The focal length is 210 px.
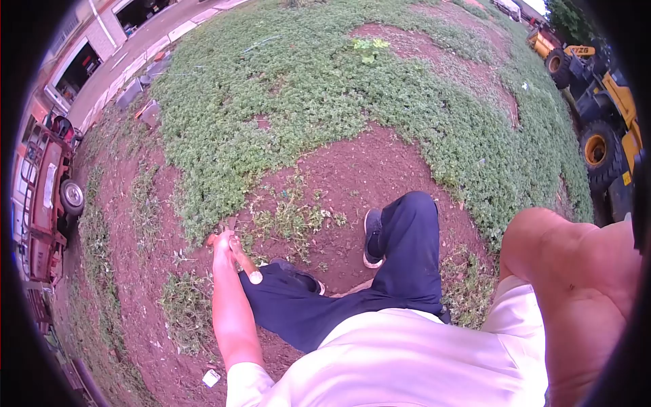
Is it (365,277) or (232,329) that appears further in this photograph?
(365,277)

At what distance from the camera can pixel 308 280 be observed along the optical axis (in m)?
0.812

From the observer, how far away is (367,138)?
1166 mm

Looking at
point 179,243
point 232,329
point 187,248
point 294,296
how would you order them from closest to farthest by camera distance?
point 232,329
point 294,296
point 187,248
point 179,243

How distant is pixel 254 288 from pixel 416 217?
0.429 metres

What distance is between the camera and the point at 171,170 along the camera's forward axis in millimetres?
1153

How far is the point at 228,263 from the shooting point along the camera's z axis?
468 mm

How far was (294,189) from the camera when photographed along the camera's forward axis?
3.391 ft

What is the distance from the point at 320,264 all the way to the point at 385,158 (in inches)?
25.97

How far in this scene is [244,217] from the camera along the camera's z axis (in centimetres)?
101.0

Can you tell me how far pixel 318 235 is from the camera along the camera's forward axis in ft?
3.120

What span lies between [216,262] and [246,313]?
6.49 inches

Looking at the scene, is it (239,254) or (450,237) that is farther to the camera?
(450,237)

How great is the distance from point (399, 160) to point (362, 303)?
0.834 meters

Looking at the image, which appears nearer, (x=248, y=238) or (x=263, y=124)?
(x=248, y=238)

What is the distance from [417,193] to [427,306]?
0.308 metres

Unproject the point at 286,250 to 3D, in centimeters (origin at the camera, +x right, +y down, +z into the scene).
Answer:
(-20.3, 22.5, 91.9)

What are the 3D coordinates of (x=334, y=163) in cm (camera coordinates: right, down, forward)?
(2.2, -20.3, 108.9)

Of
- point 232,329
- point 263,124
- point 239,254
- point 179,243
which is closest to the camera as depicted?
point 232,329

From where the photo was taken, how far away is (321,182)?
41.86 inches

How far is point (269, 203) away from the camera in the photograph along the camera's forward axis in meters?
1.021

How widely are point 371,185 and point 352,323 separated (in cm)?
75.6

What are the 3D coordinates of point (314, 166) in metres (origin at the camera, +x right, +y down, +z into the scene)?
(-0.086, -0.186, 1.086)
